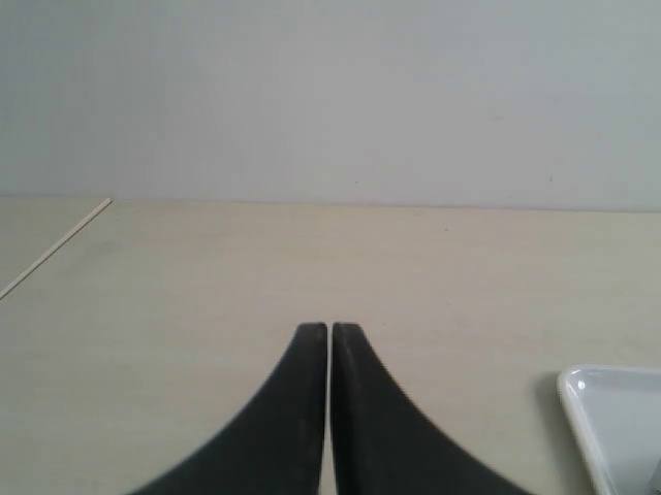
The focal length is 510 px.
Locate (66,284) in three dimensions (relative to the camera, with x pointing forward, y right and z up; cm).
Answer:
(53.4, -27.3, -6.2)

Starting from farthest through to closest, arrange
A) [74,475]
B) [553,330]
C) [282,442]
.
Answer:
[553,330] > [74,475] > [282,442]

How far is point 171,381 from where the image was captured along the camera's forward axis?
40.3 centimetres

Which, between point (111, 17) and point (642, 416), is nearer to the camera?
point (642, 416)

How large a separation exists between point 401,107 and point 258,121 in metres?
0.180

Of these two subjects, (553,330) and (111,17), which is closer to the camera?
(553,330)

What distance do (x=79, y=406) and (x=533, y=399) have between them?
33.7cm

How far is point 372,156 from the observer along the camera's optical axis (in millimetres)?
660

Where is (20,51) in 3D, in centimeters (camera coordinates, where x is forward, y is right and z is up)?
(62.8, -37.7, 21.3)

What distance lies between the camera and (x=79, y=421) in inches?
14.50

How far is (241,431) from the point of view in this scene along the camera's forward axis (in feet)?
0.238

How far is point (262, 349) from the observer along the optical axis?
434mm

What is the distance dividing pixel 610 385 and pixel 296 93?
0.447 metres

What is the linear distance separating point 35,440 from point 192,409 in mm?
105

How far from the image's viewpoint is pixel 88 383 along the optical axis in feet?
1.324

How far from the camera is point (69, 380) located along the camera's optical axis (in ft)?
1.334

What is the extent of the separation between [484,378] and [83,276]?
1.363 ft

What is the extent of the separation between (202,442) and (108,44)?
484mm

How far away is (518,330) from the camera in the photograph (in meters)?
0.453

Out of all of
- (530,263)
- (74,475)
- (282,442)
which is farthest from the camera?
(530,263)

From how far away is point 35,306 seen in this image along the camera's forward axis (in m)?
0.499

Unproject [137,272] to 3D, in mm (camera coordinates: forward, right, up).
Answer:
(552, -206, -52)

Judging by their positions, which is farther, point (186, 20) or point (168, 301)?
point (186, 20)
